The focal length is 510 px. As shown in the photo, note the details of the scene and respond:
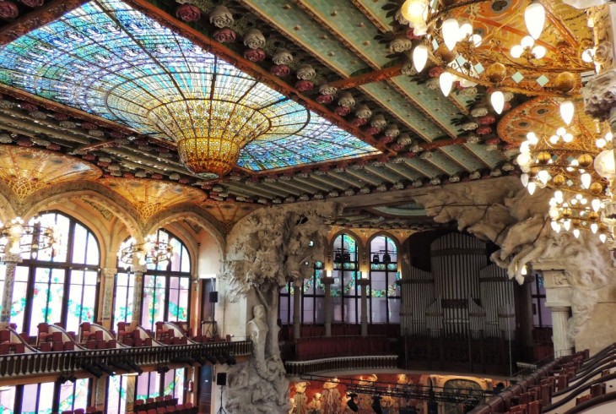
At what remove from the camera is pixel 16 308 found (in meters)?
17.3

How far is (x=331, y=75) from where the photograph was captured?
8.99 metres

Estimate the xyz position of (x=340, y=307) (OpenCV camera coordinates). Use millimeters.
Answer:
(1559, 4797, 24406)

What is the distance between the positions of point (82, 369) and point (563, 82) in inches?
572

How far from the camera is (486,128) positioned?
10984 millimetres

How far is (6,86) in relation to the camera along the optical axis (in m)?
9.38

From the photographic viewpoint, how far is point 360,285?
80.5ft

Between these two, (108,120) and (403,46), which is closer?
(403,46)

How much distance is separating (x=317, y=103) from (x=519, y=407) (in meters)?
6.16

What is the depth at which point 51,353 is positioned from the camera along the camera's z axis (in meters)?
13.9

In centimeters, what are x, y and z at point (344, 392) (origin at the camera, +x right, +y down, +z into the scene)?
(162, 820, 2252)

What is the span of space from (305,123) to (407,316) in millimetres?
14073

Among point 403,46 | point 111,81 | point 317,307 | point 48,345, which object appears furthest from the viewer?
point 317,307

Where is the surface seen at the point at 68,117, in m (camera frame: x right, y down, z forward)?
(-5.08, -1.89, 10.81)

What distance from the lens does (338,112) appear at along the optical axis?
10117mm

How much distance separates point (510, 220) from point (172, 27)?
37.9 ft

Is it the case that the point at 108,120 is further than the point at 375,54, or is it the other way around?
the point at 108,120

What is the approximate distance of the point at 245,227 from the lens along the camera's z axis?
20.3 m

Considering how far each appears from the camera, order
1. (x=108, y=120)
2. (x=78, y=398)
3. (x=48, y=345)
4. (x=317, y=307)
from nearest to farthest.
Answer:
1. (x=108, y=120)
2. (x=48, y=345)
3. (x=78, y=398)
4. (x=317, y=307)

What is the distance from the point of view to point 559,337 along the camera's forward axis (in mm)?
13461

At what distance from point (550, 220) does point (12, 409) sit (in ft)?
57.5

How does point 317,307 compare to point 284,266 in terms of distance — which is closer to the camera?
point 284,266

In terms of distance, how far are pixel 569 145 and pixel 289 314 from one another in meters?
16.9
